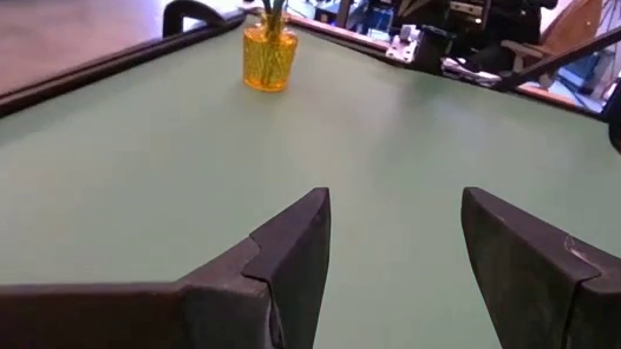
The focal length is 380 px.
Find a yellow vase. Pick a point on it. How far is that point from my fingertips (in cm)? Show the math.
Where the fingertips would meet: pixel (397, 207), depth: about 11.0 cm
Yellow vase: pixel (269, 44), depth: about 48.9 cm
Ahead = object depth - fingertip depth = 48.9 - 11.0 = 37.9 cm
Right of the fingertips: about -12.8 cm
Down from the fingertips: about -14.3 cm
Total distance = sqrt(ahead^2 + right^2 + down^2) = sqrt(37.9^2 + (-12.8)^2 + (-14.3)^2) = 42.5 cm
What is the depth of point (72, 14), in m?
2.730
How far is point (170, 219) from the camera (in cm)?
28.9
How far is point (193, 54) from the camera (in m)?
0.558
